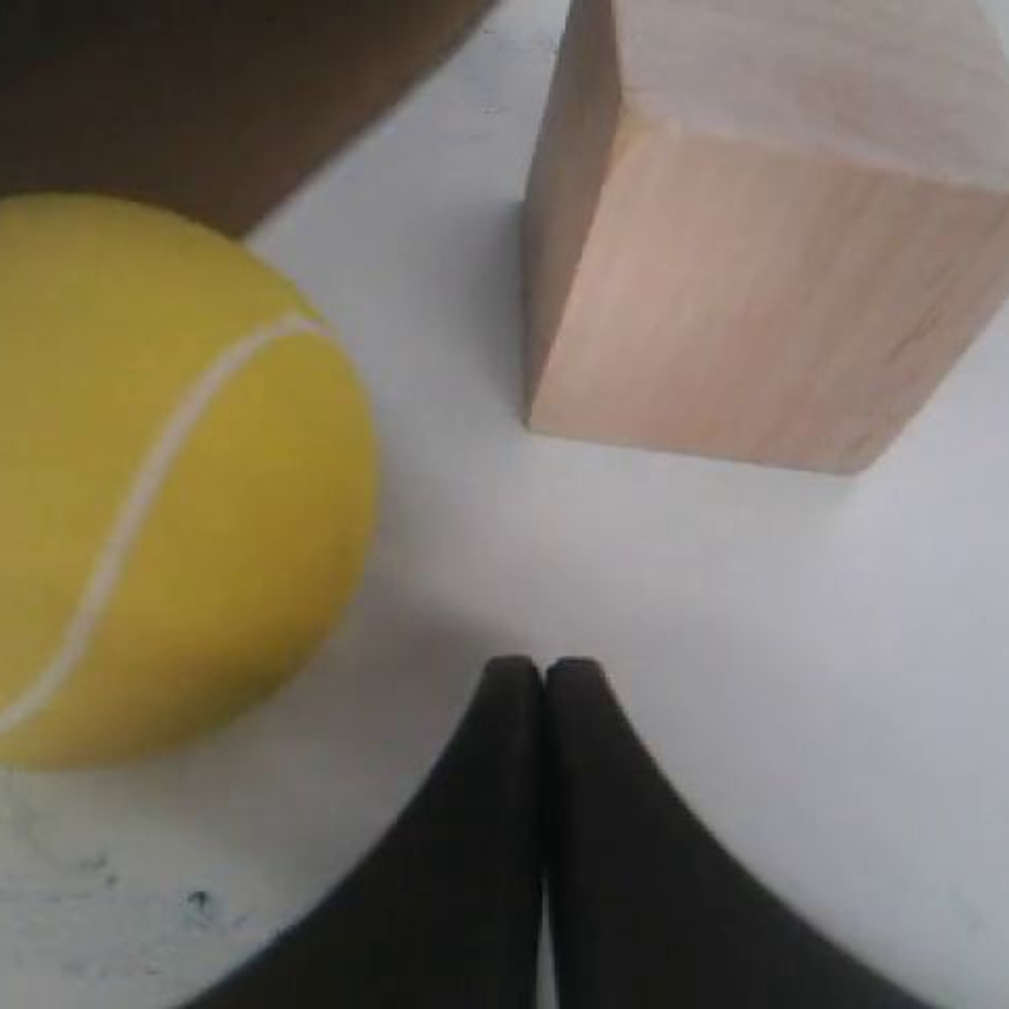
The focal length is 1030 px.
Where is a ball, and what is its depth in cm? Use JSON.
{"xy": [118, 452], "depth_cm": 9.7}
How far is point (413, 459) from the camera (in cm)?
16.1
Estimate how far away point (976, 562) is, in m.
0.17
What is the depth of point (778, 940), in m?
0.07
